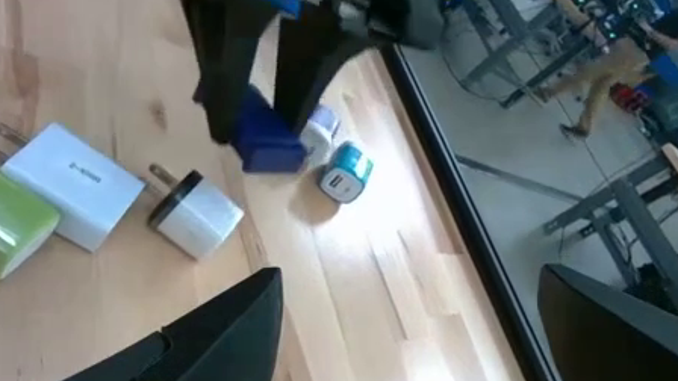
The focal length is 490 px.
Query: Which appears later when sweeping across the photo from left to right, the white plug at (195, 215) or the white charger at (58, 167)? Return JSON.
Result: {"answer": "the white plug"}
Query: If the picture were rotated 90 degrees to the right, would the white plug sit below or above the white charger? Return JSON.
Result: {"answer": "below"}
